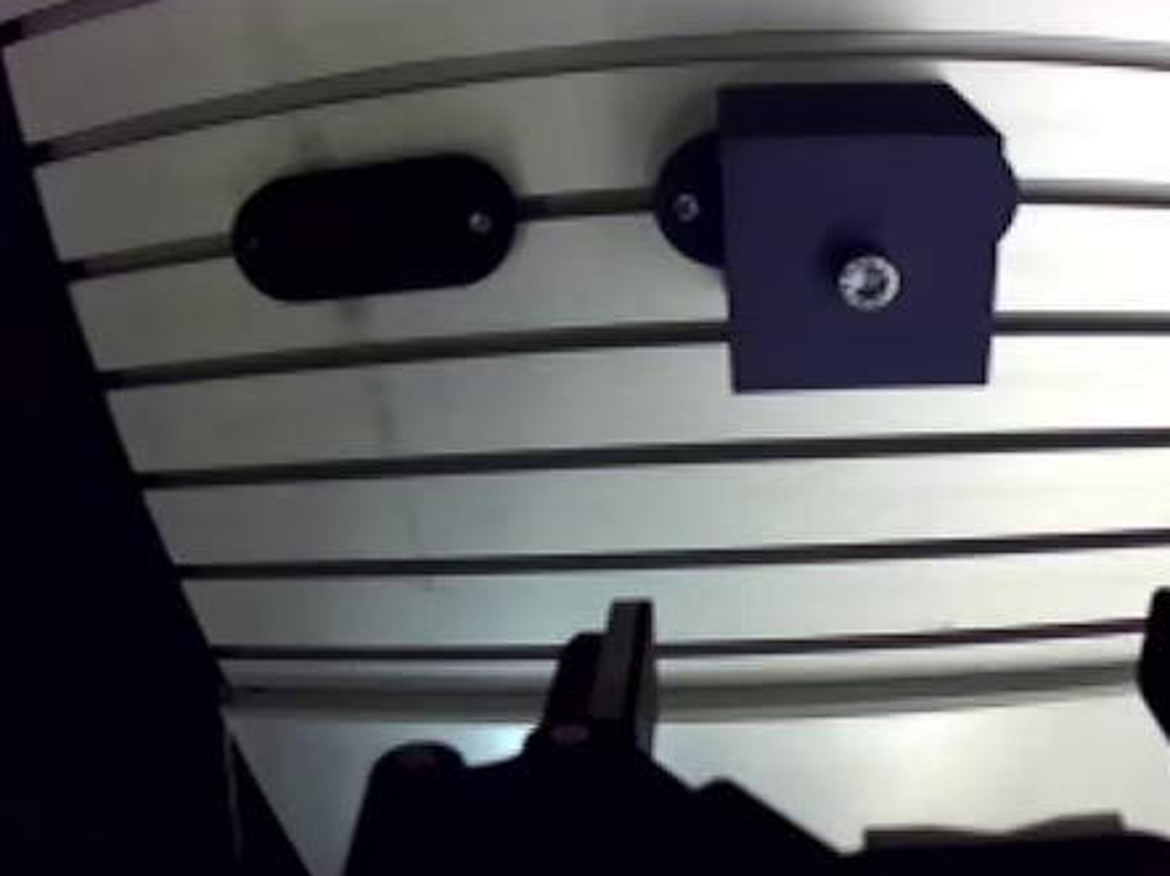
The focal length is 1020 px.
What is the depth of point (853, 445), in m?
0.385
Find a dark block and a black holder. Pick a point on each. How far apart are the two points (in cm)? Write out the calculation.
Dark block: at (858, 157), depth ≈ 24.9 cm
Black holder: at (374, 228), depth ≈ 31.3 cm
Gap across the image ≈ 15.0 cm
Depth gap = 31.3 − 24.9 = 6.4 cm
Total distance = √(gap across the image² + depth gap²) = √(15.0² + 6.4²) = 16.3 cm
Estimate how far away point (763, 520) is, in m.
0.399
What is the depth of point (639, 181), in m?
0.322
